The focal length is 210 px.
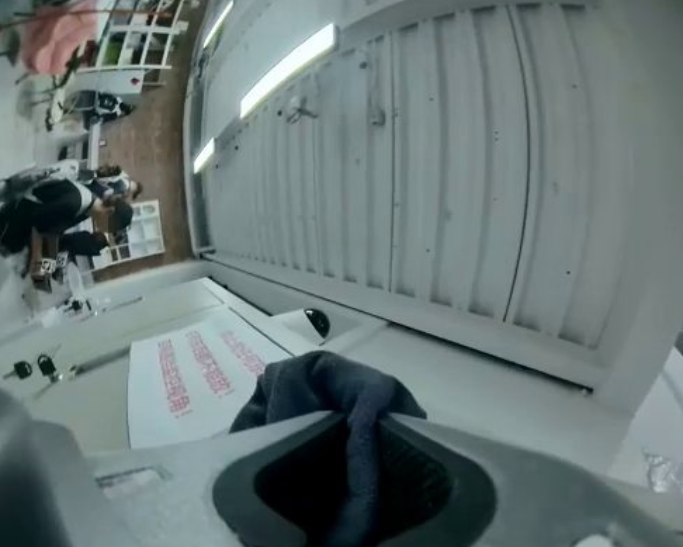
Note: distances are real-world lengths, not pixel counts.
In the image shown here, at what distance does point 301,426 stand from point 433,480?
57mm

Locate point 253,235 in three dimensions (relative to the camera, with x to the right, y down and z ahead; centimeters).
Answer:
(-118.6, -53.0, 282.0)

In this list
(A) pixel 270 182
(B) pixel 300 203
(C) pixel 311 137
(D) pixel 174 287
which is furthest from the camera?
(A) pixel 270 182

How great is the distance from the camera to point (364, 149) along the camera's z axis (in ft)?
4.534

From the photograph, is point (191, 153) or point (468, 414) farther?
point (191, 153)

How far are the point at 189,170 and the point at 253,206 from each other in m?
2.751

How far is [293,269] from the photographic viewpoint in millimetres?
2265

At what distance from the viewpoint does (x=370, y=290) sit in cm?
151.3

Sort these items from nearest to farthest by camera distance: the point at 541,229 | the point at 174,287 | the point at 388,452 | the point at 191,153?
the point at 388,452 → the point at 174,287 → the point at 541,229 → the point at 191,153

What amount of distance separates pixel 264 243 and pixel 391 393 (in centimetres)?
274.5

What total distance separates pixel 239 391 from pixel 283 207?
7.383ft

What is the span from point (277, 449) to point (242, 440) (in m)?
0.015

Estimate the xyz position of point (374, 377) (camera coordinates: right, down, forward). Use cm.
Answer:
(1.7, 5.5, 10.4)

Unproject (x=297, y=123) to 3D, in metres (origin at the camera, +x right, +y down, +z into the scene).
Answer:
(-0.422, -1.403, 1.813)

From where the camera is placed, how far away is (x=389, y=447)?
74mm

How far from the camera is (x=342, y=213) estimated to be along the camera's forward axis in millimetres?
1633

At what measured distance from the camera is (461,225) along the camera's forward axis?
3.410 feet

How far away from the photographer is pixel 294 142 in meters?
1.887

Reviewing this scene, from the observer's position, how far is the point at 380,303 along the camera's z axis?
4.272 feet

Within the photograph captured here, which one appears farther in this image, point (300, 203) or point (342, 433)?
point (300, 203)

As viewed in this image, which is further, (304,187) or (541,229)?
(304,187)

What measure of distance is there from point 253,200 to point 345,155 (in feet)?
5.308

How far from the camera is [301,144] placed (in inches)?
71.74
